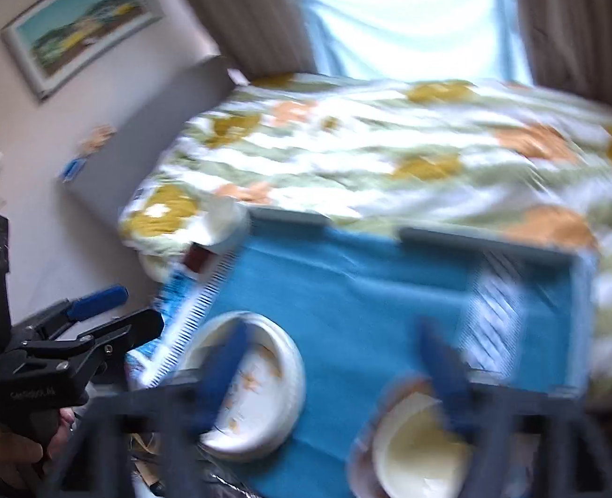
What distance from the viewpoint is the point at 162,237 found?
2.730ft

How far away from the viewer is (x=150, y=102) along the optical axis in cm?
109.3

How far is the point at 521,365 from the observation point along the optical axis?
231 mm

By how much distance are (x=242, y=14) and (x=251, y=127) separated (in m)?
0.684

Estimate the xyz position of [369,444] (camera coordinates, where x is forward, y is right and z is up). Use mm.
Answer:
(203, 51, -168)

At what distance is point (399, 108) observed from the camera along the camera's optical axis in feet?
2.958

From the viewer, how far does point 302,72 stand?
4.442 feet

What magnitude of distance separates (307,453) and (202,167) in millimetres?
1059

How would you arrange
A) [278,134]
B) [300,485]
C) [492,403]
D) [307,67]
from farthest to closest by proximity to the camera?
[307,67] > [278,134] > [300,485] > [492,403]

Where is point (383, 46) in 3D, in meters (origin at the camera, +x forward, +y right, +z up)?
(1.126, 0.360, 0.996)

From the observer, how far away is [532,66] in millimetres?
745

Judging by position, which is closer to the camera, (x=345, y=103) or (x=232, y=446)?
(x=232, y=446)

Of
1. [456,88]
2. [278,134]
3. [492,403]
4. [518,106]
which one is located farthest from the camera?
[278,134]

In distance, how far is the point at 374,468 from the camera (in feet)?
0.621

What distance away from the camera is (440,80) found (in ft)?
3.127

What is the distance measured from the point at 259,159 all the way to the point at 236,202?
0.577 metres

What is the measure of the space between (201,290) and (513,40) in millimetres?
1505

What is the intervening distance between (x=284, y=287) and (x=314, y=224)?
0.115 m

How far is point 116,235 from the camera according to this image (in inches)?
43.92

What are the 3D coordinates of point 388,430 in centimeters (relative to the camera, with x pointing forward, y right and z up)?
(20.2, 6.6, -15.3)

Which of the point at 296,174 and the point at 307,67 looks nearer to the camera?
the point at 296,174

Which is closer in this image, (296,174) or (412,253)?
(412,253)

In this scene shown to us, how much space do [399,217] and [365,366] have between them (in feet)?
1.340
